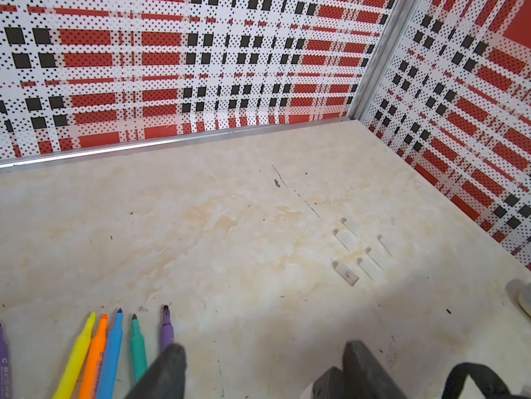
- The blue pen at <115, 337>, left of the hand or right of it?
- left
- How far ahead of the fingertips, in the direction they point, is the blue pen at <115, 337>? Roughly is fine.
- roughly 6 in
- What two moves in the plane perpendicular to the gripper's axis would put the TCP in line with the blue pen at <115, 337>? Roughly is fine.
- 6 in to the left, then 8 in down
